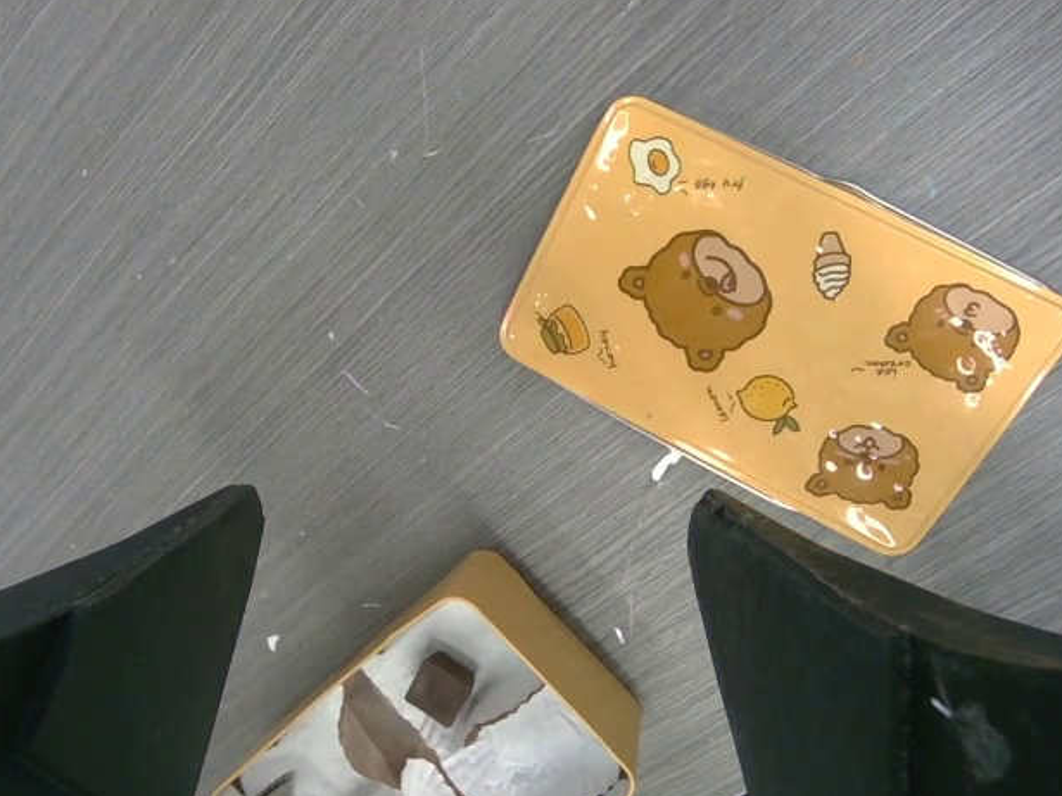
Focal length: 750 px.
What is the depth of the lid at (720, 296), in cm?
28.5
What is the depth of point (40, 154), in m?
0.375
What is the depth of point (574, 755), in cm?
35.4
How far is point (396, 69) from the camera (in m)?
0.319
